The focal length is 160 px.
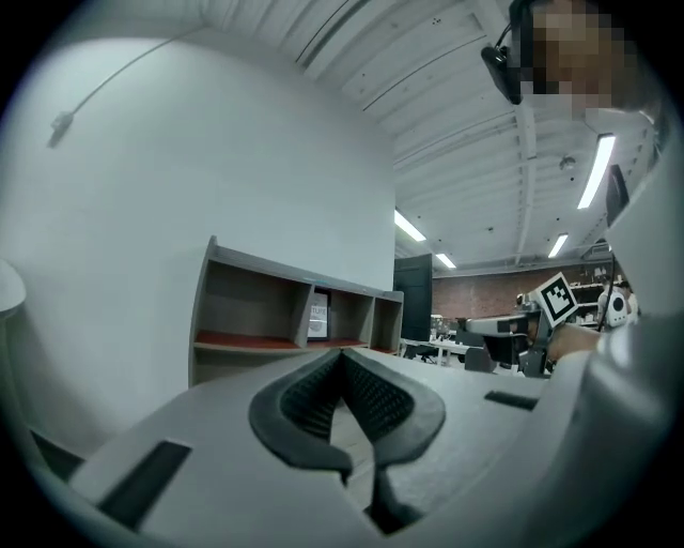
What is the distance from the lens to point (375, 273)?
0.942 metres

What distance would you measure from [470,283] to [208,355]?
5.885 m

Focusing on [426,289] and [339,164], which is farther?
[426,289]

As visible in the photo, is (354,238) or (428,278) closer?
(354,238)

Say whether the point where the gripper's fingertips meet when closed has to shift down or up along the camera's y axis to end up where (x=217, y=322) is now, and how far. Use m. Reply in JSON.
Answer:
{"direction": "down", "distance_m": 0.106}

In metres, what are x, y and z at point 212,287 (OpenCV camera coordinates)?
(-0.398, 0.047, 0.427)

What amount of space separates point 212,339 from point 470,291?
581.4 centimetres

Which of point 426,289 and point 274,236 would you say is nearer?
point 274,236

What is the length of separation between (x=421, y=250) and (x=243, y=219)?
14.095 feet

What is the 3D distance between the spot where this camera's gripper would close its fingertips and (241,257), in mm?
520

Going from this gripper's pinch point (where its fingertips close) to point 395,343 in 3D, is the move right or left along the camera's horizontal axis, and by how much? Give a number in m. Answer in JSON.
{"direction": "right", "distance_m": 0.309}

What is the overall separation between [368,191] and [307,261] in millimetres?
660

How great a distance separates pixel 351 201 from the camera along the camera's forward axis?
0.859m

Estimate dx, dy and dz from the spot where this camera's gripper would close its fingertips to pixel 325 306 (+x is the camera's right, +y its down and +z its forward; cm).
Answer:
(-6.7, 9.2, 56.1)

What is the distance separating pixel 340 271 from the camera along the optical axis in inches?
30.37

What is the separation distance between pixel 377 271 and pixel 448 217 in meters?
2.610

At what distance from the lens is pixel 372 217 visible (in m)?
0.972

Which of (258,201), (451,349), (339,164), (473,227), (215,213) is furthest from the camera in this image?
(473,227)

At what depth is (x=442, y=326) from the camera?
246.8cm

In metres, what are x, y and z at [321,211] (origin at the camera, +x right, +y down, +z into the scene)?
(-0.086, -0.286, 0.726)

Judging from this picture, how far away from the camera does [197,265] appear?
41.2 centimetres

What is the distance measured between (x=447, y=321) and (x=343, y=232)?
277.2 cm

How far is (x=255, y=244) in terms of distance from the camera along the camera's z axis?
0.536 metres

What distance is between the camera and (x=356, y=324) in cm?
74.4

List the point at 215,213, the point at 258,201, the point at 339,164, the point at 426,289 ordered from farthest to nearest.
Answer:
the point at 426,289 > the point at 339,164 > the point at 258,201 > the point at 215,213

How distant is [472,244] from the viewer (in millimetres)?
3244

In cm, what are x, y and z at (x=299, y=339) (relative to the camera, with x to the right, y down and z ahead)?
(-13.0, 22.2, 49.7)
